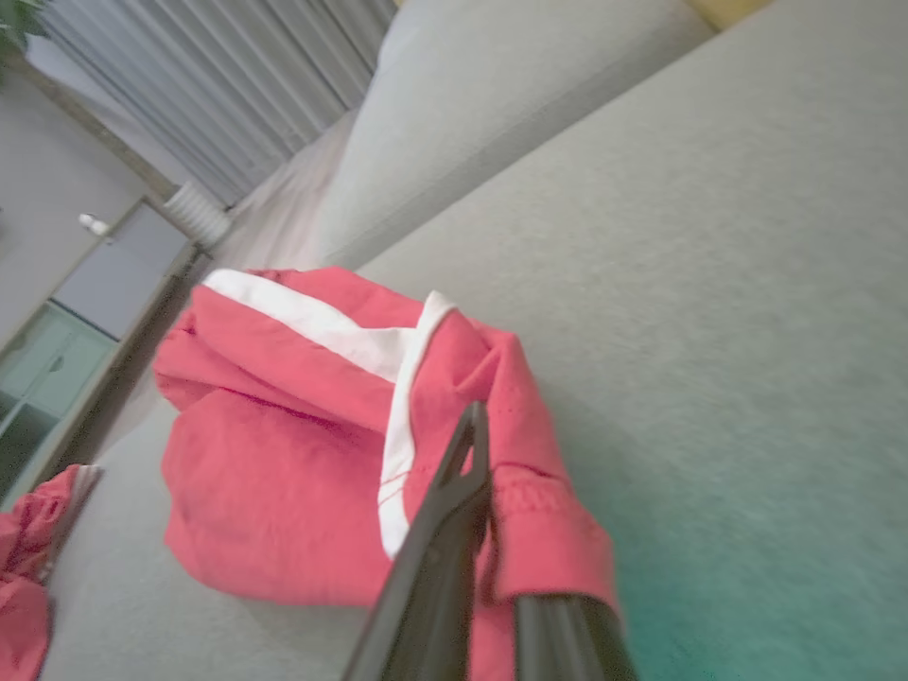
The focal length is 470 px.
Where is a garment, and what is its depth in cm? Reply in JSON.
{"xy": [322, 375], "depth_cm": 16.7}
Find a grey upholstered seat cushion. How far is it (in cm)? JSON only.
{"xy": [779, 258], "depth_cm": 16.8}
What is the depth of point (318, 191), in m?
2.374
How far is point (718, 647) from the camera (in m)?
0.119
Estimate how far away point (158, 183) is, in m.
2.950
